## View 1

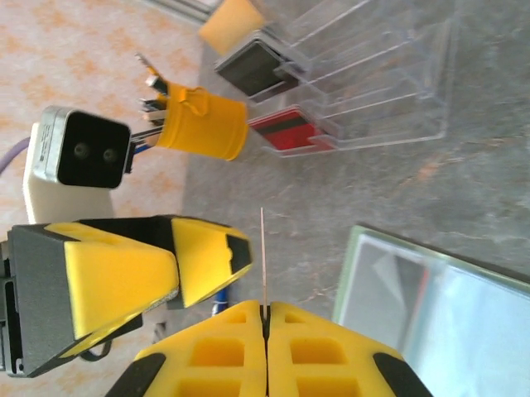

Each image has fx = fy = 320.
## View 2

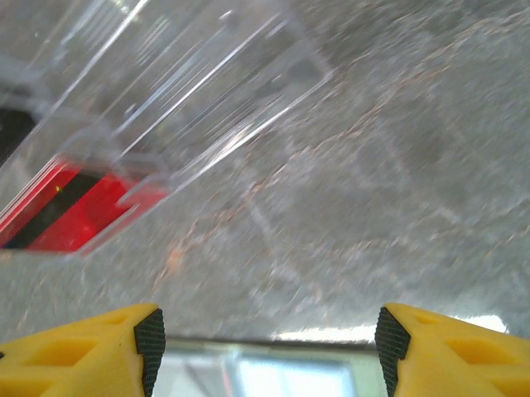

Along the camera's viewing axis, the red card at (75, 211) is 6 in out.
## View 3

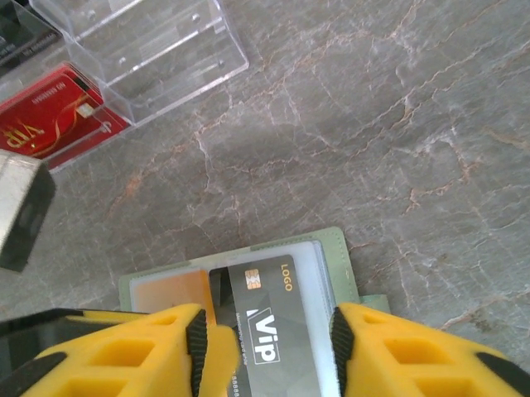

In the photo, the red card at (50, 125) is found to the left of the gripper.
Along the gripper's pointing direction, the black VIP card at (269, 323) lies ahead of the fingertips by 3 in.
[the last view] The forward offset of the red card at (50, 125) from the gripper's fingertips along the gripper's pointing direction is 6 in.
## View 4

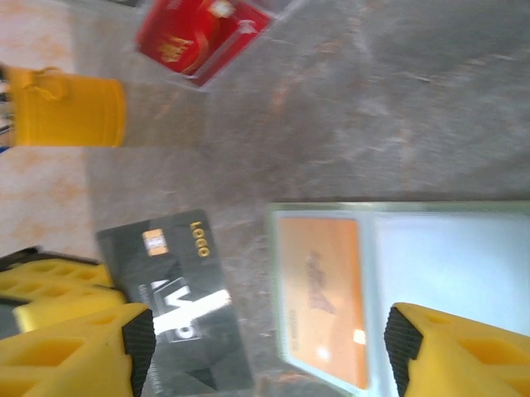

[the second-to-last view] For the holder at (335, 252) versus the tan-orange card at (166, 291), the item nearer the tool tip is the holder.
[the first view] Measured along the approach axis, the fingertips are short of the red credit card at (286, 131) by 10 in.
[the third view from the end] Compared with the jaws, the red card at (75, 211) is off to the left.
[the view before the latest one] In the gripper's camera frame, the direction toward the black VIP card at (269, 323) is down.
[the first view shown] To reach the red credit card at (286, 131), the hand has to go right.
